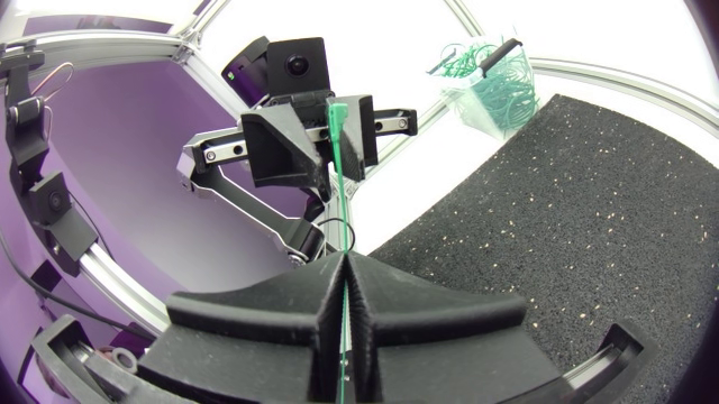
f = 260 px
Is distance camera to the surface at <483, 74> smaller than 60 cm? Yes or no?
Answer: yes
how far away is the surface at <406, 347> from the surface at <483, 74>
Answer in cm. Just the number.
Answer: 44.0
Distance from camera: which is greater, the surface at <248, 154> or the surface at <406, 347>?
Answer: surface at <248, 154>
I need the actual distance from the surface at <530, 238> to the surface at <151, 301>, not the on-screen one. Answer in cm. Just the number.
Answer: 45.4
